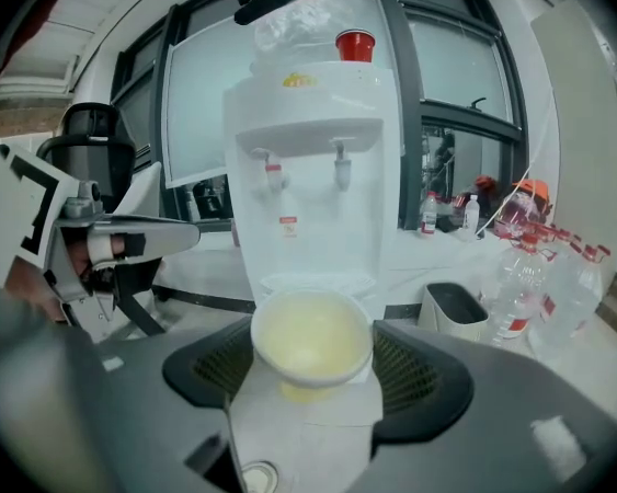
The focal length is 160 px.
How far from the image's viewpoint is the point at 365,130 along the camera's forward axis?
0.739ft

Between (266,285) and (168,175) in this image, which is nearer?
(266,285)

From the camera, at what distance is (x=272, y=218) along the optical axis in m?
0.320

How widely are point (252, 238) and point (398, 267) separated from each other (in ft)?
1.906

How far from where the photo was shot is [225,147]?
0.246 m

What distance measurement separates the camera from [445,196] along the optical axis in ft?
3.257

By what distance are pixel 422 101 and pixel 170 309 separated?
191.5 centimetres

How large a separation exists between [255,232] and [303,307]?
0.244 meters

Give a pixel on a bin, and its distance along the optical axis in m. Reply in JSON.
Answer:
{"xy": [458, 309], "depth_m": 0.541}

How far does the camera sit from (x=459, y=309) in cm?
53.8

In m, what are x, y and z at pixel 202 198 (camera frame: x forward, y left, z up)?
(1.124, 0.825, 0.363)

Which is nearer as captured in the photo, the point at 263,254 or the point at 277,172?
the point at 277,172

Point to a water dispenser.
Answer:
(309, 184)

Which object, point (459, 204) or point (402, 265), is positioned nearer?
point (402, 265)

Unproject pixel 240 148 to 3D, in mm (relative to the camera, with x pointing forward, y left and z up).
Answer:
(252, 121, 172)

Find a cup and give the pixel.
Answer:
(310, 337)

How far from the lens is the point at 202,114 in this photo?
0.809m

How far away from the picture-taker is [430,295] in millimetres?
563

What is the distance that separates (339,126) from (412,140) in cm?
75.0

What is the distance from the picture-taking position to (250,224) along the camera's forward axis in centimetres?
30.5
